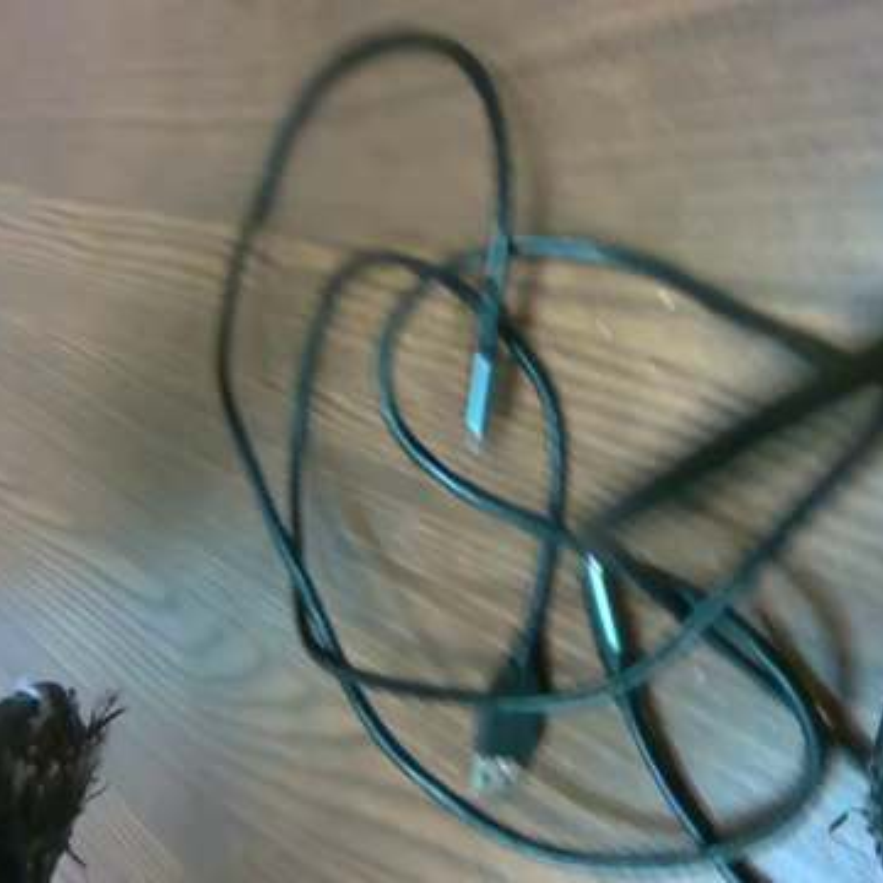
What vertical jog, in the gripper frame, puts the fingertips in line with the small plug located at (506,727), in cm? down 9.7
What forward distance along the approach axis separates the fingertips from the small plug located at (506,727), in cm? 9.9
